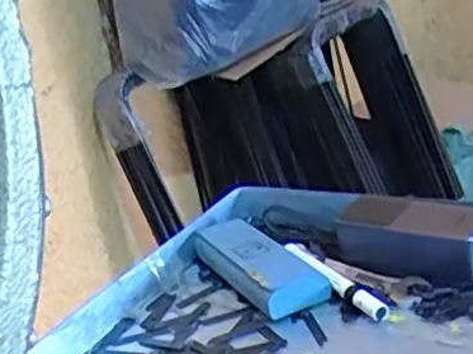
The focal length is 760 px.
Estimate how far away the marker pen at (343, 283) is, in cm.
65.9
